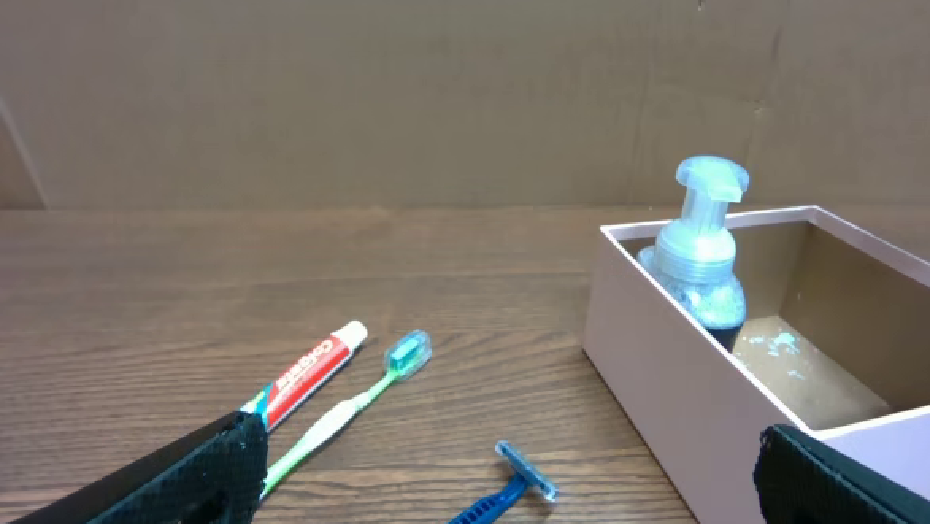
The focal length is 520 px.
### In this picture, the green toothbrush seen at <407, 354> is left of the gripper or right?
Left.

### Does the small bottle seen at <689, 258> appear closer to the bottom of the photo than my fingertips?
No.

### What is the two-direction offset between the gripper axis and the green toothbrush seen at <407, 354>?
7.0 cm left and 14.0 cm down.

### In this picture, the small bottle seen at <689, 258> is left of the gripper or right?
Right.

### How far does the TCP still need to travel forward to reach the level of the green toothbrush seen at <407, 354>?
About 21.6 cm.

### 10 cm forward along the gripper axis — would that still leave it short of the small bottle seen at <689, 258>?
Yes.

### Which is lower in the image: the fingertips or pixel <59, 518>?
Pixel <59, 518>.

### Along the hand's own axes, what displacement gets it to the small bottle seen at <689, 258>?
9.7 cm right, 4.8 cm down and 17.9 cm forward.

